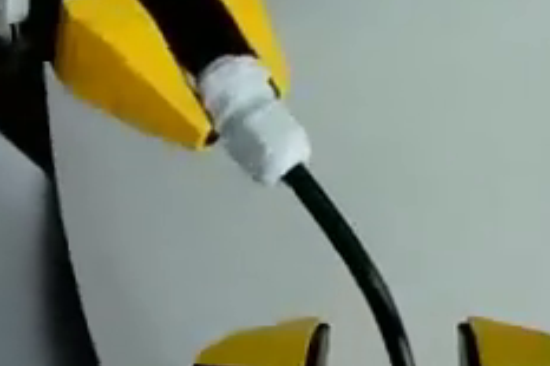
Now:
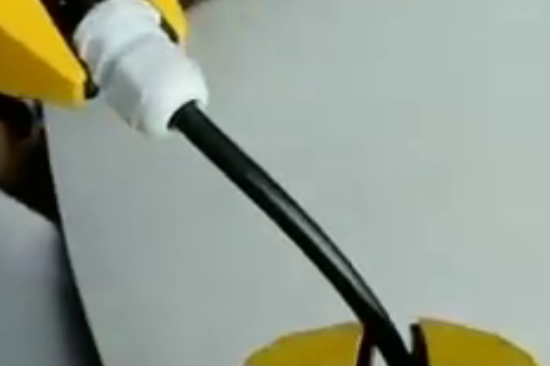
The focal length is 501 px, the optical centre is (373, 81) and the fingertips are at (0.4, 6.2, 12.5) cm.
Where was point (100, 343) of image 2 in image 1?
[85, 300]
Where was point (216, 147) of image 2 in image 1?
[317, 201]
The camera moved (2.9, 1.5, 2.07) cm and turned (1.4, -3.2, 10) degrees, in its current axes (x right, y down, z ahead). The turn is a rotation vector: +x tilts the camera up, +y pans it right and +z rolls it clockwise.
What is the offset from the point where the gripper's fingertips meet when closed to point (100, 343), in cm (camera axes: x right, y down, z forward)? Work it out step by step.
Match in image 1: (85, 300)
Lens distortion: too large to triangulate
Depth: about 25.1 cm
Right of the camera: about -17.3 cm
Down from the camera: about 16.6 cm
From the fingertips = (right, down, depth) - fingertips = (-17.3, 16.6, 25.1) - (0.4, 6.2, 12.5) = (-17.7, 10.4, 12.6) cm
Is that point where the fingertips would close? no
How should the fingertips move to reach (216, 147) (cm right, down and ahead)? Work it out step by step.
Match in image 1: (317, 201)
Lens distortion: small
Corrected for the turn = (317, 201) rotated by (-1.4, 3.2, -10) degrees = (368, 219)
Shift in x = 368 - 216 = 152 px
Pixels from centre = 368 - 373 = -5 px
Depth = (focal length * move right - pixels from centre * move ahead) / shift = (501 * 2.9 - (-5) * 2.07) / 152 = (1452.9 - (-10.35)) / 152 = 1463.25 / 152 = 9.6 cm
Right of the camera = (x - centre x) * depth / focal length = (216 - 373) * 9.6 / 501 = -3.0 cm
Down from the camera = (y - centre y) * depth / focal length = (147 - 81) * 9.6 / 501 = 1.3 cm
From the fingertips = (right, down, depth) - fingertips = (-3.0, 1.3, 9.6) - (0.4, 6.2, 12.5) = (-3.4, -4.9, -2.9) cm
Is that point where the fingertips would close? no
